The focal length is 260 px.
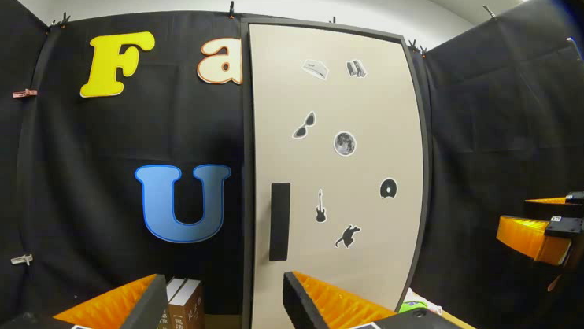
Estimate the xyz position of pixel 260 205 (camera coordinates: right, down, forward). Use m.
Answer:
(-0.051, 0.079, 0.423)

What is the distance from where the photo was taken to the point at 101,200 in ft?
2.153

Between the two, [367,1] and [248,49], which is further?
[367,1]

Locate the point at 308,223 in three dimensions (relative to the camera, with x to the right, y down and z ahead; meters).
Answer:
(0.033, 0.117, 0.434)

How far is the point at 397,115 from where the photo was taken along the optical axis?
48.0cm

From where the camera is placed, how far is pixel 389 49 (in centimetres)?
48.9

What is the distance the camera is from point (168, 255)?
2.432ft

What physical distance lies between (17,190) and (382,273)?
44.23 inches

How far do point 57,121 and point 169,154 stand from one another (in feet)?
1.503

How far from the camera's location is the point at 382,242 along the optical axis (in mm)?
462

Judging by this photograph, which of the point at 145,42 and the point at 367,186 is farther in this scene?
the point at 145,42

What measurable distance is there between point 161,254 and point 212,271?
0.639 ft

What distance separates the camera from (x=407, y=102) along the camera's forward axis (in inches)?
19.18

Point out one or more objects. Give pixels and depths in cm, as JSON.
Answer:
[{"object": "cabinet door", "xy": [335, 185], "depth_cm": 44.5}, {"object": "dark upright handle", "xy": [279, 221], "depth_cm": 40.6}]

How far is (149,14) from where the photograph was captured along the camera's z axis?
29.34 inches

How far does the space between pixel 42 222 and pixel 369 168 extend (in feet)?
3.311

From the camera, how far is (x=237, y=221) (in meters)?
0.825

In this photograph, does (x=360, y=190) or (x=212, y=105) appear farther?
(x=212, y=105)
